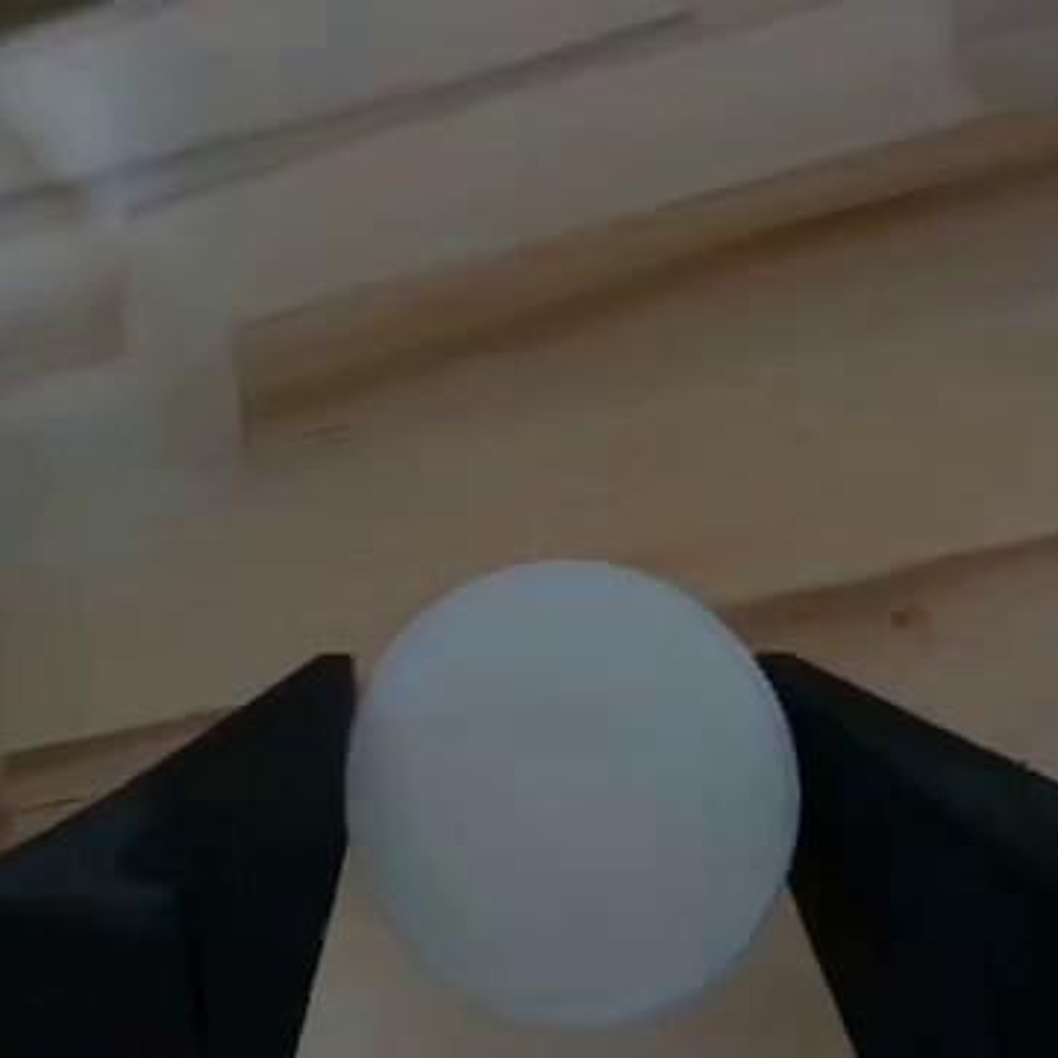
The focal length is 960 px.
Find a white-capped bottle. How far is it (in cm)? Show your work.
Pixel: (571, 789)
Edges: (348, 794), (800, 794)
Span in the image = 800 - 348 = 452 px
True span ~ 4.3 cm
Distance = focal length * true span / span in the image = 960 * 4.3 / 452 = 9.1 cm
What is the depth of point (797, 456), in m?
0.19
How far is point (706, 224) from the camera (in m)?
0.21
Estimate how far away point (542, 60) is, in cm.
23.9
